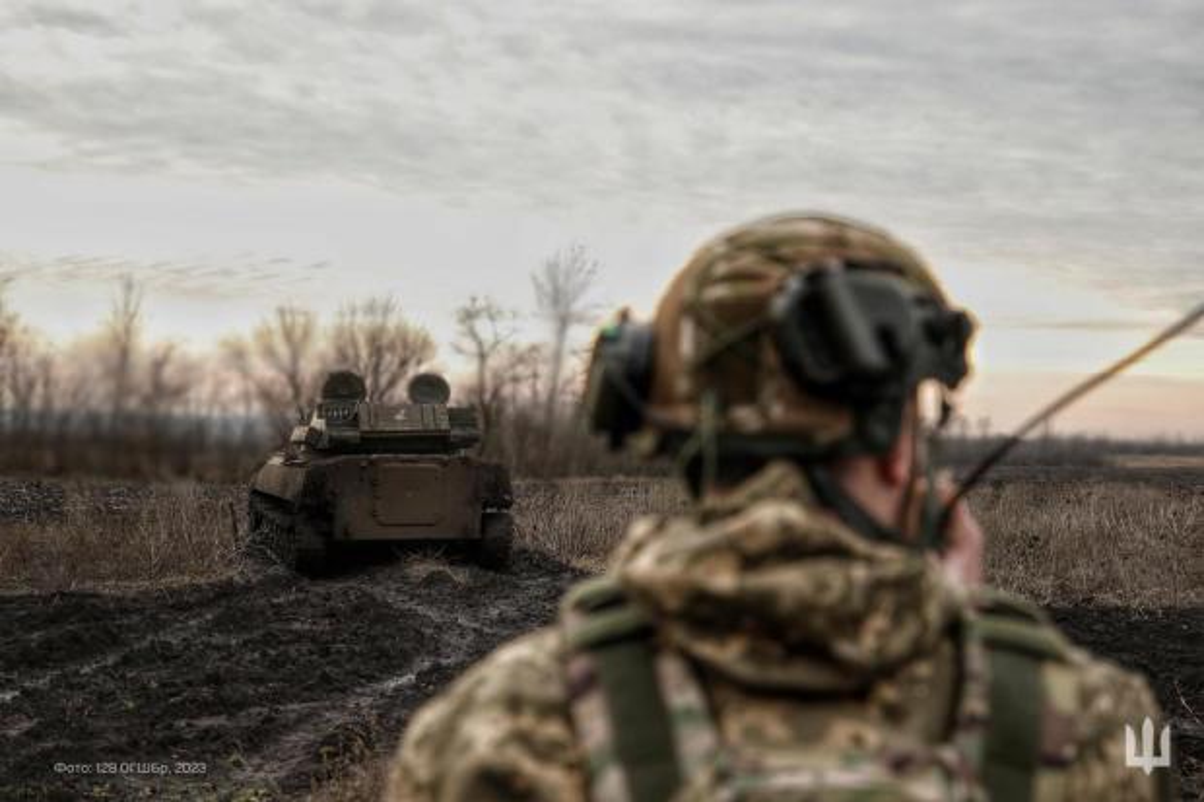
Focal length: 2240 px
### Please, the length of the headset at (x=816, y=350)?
0.8 feet

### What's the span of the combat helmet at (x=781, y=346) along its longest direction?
0.8 feet

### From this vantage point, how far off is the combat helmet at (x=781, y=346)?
4.7 feet

